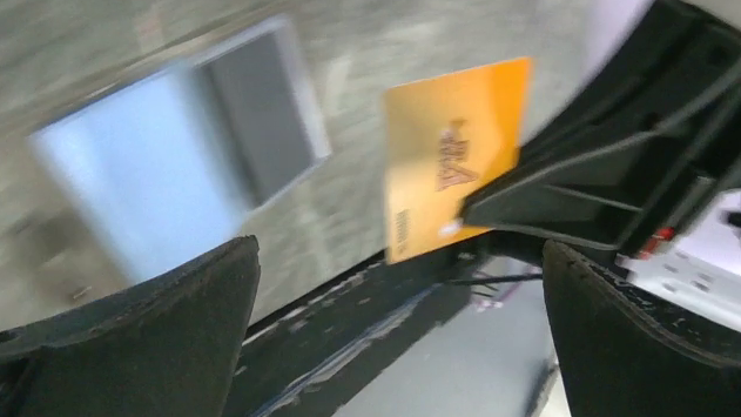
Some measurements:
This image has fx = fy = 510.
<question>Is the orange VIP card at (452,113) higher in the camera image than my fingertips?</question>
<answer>yes</answer>
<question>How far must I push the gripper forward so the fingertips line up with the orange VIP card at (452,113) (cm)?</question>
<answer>approx. 4.2 centimeters</answer>
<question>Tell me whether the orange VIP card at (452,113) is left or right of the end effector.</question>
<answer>right</answer>
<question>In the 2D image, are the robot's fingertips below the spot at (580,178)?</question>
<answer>yes</answer>
